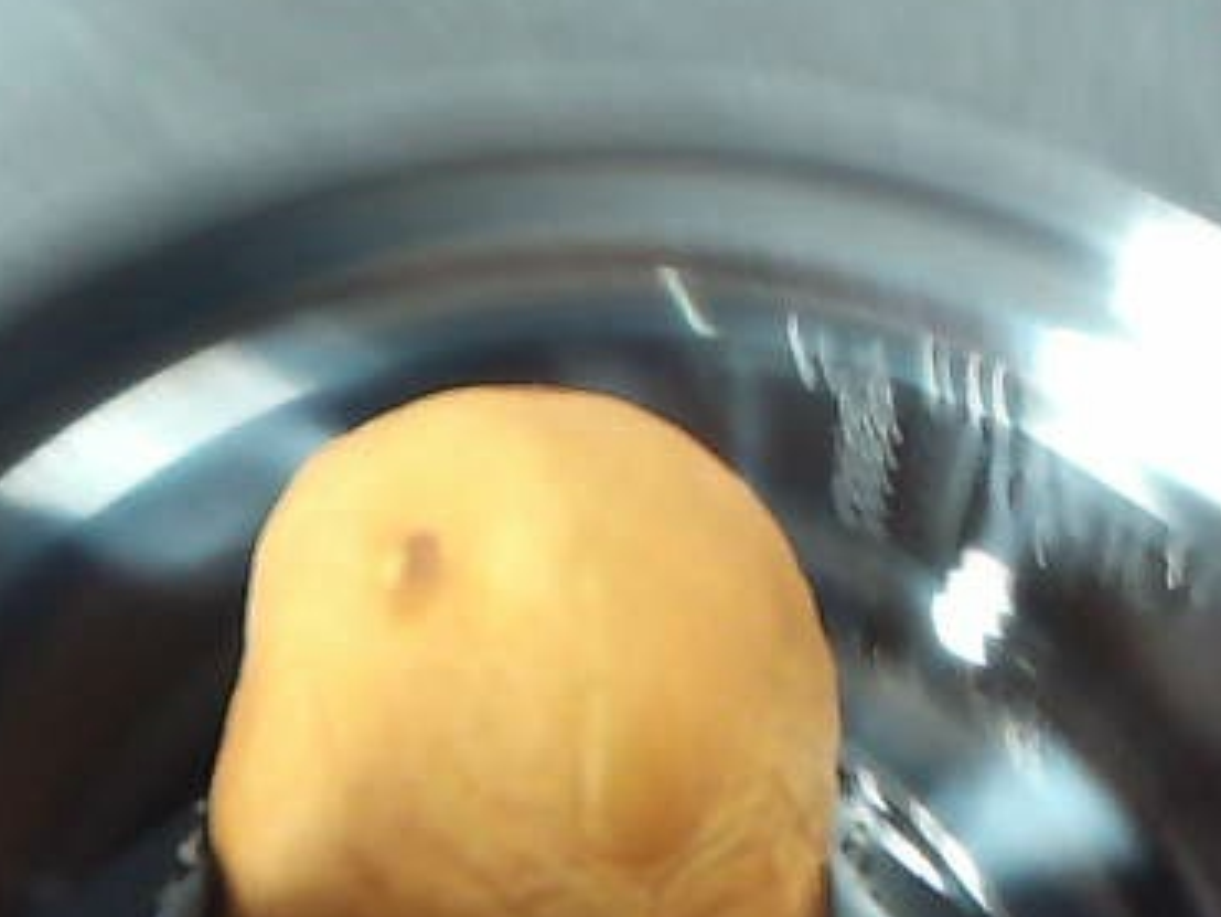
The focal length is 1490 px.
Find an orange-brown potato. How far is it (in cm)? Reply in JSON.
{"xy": [524, 786], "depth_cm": 9.7}
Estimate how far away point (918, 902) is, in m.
0.114
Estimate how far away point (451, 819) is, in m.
0.097
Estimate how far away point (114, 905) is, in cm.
10.8
